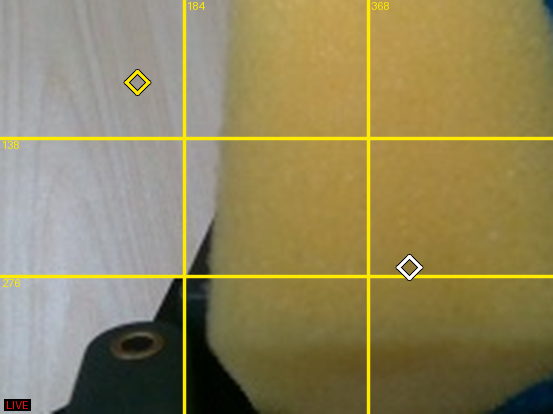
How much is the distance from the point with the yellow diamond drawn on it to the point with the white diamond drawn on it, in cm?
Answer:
19.0 cm
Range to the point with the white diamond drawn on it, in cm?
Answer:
4.8 cm
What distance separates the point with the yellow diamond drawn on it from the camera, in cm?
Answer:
22.3 cm
